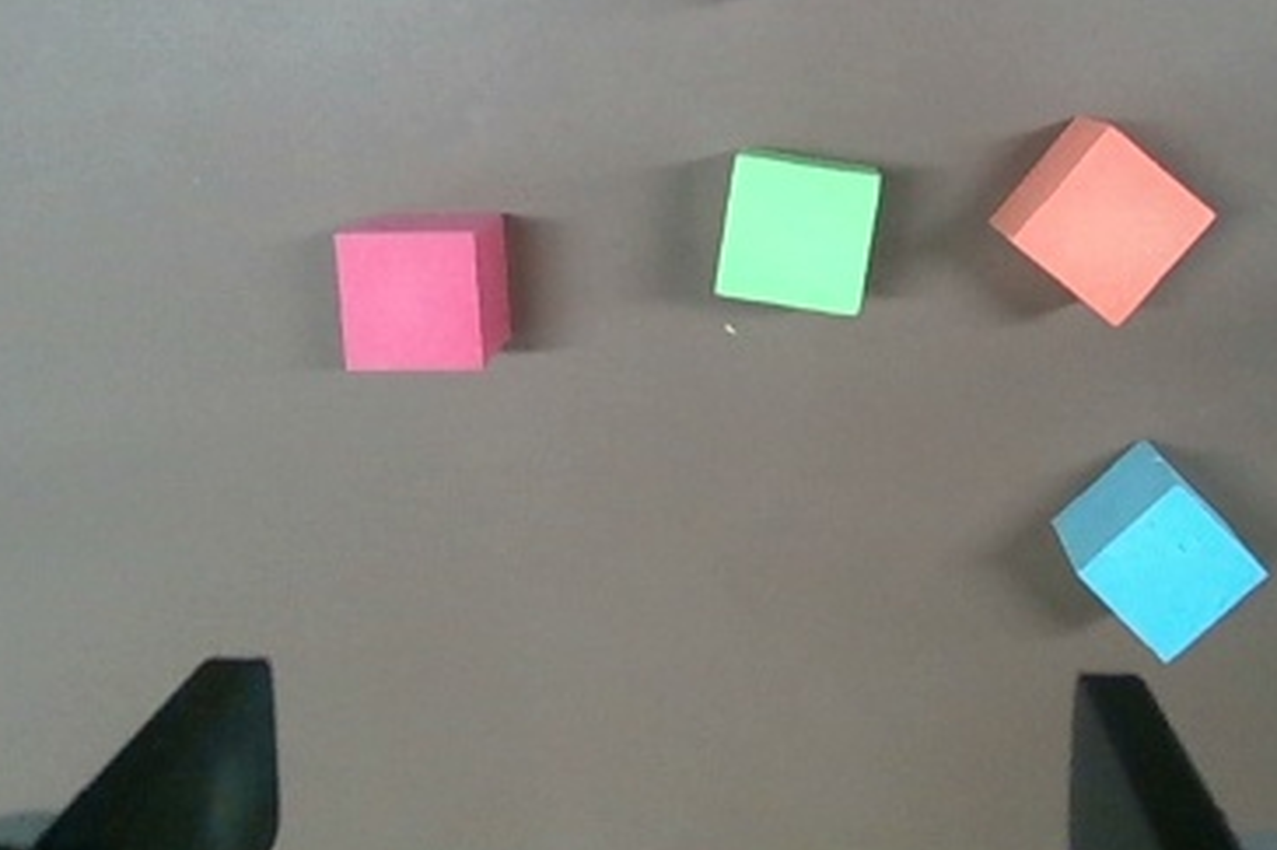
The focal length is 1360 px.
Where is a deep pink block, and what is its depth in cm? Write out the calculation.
Position in the image: (421, 278)
Opposite edges: (423, 218), (423, 369)
Span in pixels = 369 - 218 = 151 px
Actual span ~ 6.4 cm
Distance = focal length * actual span / span in pixels = 1360 * 6.4 / 151 = 57.6 cm
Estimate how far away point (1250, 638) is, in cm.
64.6
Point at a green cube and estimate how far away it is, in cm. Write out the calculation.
Position in the image: (802, 215)
Opposite edges: (787, 307), (809, 158)
Span in pixels = sqrt((809 - 787)**2 + (307 - 158)**2) = 151 px
Actual span ~ 6.2 cm
Distance = focal length * actual span / span in pixels = 1360 * 6.2 / 151 = 55.8 cm
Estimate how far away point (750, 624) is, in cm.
65.0
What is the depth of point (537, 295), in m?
0.626
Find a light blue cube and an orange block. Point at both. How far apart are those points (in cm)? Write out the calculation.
Light blue cube: at (1152, 547), depth ~ 57.5 cm
Orange block: at (1107, 218), depth ~ 55.5 cm
Offset in the image plane ~ 14.2 cm
Depth offset = 57.5 - 55.5 = 2.0 cm
Distance = sqrt(offset in the image plane**2 + depth offset**2) = sqrt(14.2**2 + 2.0**2) = 14.3 cm
